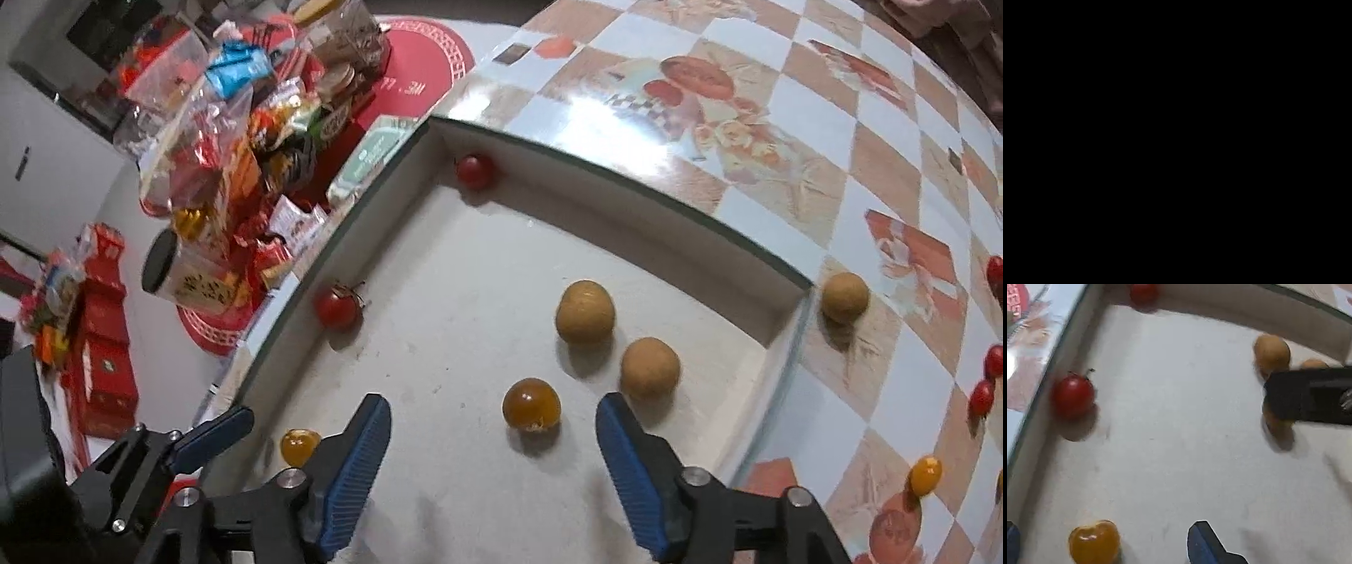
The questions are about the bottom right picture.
From where the picture was taken, the surface at (1238,378) is about 19.2 centimetres away.
The difference in camera distance, the surface at (1165,404) minus the yellow cherry tomato @ (1094,544), is 6.0 centimetres.
As far as I can tell, the red cherry tomato @ (1073,395) is 14.5 centimetres from the camera.
